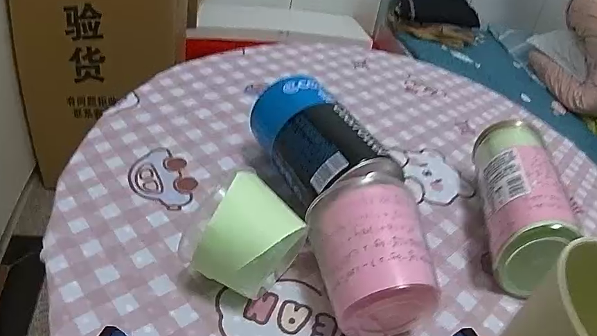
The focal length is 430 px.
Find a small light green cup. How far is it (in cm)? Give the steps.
Pixel: (242, 237)
Opposite edges: (206, 277), (279, 198)
Apparent size = sqrt((279 - 206)^2 + (277 - 198)^2) = 108 px
Real size: about 5.5 cm
Depth = focal length * real size / apparent size = 430 * 5.5 / 108 = 21.9 cm
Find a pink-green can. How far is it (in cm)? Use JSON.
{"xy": [523, 199], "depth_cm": 24.3}
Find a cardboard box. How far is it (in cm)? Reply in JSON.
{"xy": [98, 18], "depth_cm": 87.0}
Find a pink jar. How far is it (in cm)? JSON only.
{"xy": [375, 255], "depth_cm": 19.8}
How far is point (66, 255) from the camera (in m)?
0.232
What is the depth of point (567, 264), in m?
0.150
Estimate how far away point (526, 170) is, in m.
0.259
